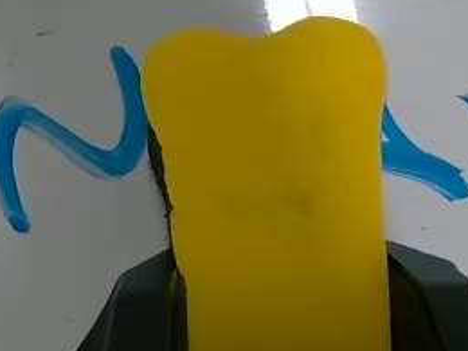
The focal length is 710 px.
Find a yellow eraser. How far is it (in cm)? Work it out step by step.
Position in the image: (278, 339)
Opposite edges: (186, 291), (385, 280)
Size in the image = √((385 - 186)² + (291 - 280)²) = 199 px
Physical size ≈ 2.3 cm
Depth = focal length × physical size / size in the image = 710 × 2.3 / 199 = 8.2 cm
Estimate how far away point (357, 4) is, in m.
0.128
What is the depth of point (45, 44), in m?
0.128
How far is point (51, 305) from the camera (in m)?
0.126
